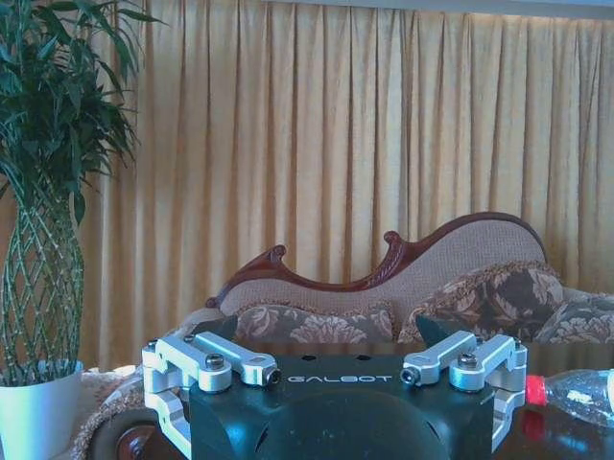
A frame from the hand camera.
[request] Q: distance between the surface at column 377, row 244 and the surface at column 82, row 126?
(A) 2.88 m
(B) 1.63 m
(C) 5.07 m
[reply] B
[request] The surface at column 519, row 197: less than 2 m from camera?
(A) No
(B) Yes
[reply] A
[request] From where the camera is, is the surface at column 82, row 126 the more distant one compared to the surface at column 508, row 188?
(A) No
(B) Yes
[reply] A
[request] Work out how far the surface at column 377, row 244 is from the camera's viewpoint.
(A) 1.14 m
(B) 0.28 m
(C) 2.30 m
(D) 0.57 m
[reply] C
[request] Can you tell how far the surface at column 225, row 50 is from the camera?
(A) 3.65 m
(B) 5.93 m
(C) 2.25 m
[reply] C
